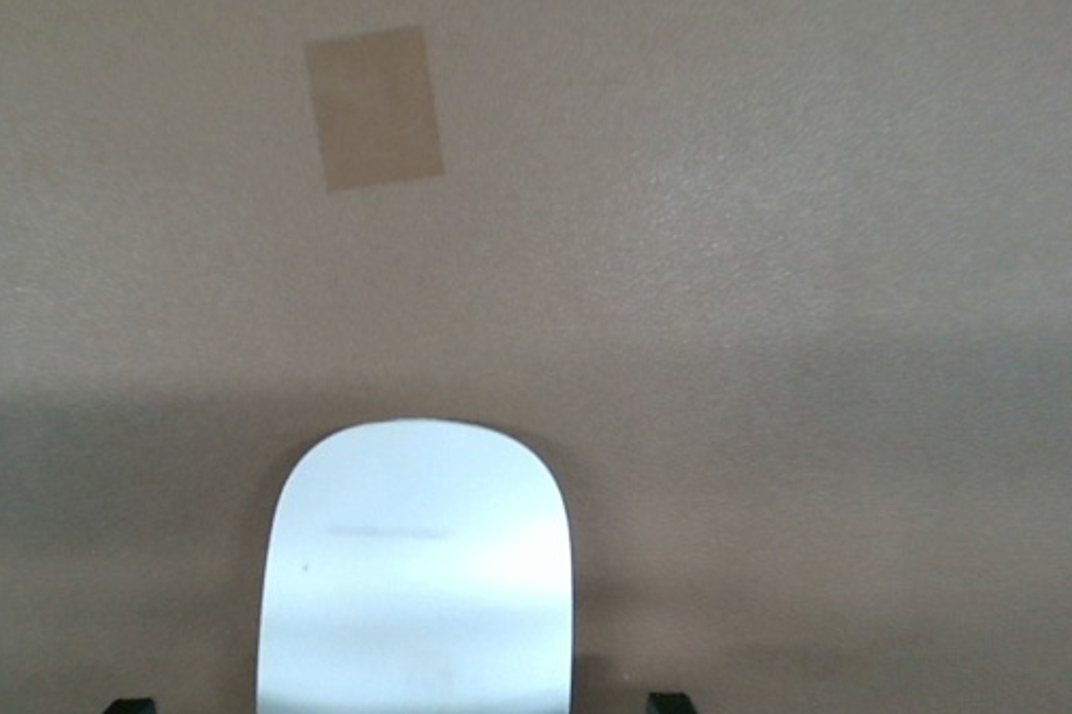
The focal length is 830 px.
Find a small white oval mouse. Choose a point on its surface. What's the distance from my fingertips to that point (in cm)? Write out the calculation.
Where the fingertips would meet: pixel (406, 711), depth ≈ 16.4 cm
Small white oval mouse: pixel (416, 587), depth ≈ 15.3 cm
Forward = object depth - fingertip depth = 15.3 - 16.4 = -1.1 cm
Right of the fingertips ≈ 0.3 cm
Down from the fingertips ≈ -2.7 cm
Distance = √(forward² + right² + down²) = √((-1.1)² + 0.3² + (-2.7)²) = 2.9 cm
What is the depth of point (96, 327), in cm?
16.5
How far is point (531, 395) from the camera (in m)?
0.167
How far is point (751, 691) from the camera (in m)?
0.171
